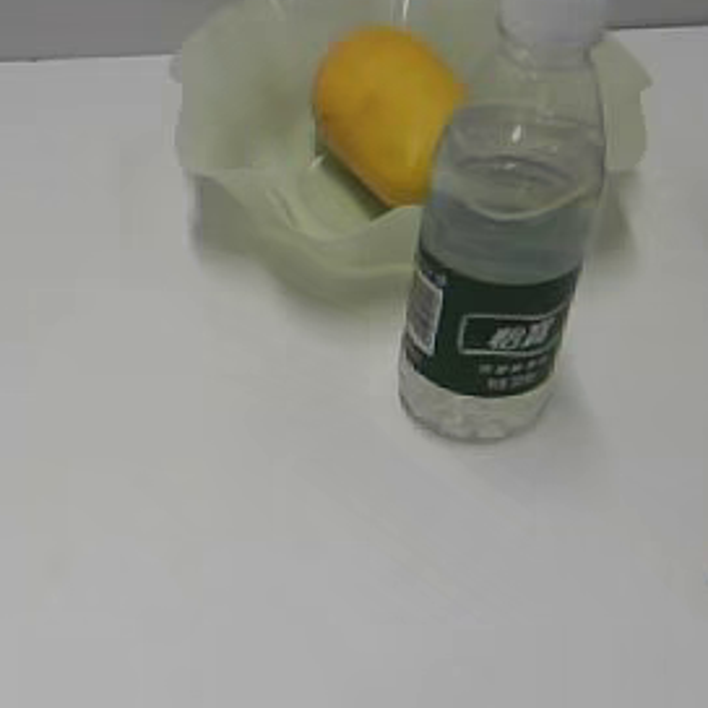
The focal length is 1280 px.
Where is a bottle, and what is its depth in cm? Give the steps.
Position in the image: (524, 152)
Edge pixels: (432, 177), (594, 213)
Size in the image = √((594 - 432)² + (213 - 177)²) = 166 px
True size ≈ 5.5 cm
Distance from the camera = focal length · true size / size in the image = 1280 · 5.5 / 166 = 42.4 cm
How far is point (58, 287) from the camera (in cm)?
55.8
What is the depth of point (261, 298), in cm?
55.2
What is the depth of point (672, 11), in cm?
69.7
